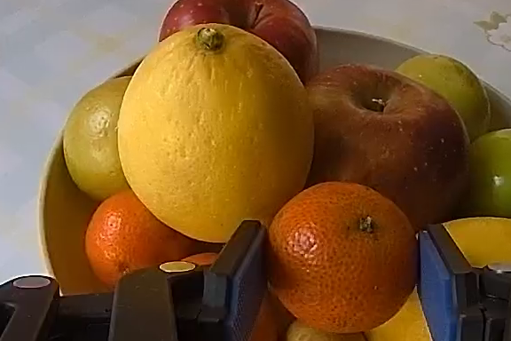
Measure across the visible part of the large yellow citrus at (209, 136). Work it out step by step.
Physical size ≈ 5.5 cm
Endpoints: (145, 205), (283, 59)
Size in pixels = √((283 - 145)² + (205 - 59)²) = 201 px
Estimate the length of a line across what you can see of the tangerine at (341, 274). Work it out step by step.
Physical size ≈ 3.4 cm
Endpoints: (341, 182), (341, 333)
Size in pixels = 333 - 182 = 151 px
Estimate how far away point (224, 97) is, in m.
0.163
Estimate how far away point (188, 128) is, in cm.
16.2
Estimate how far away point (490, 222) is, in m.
0.185
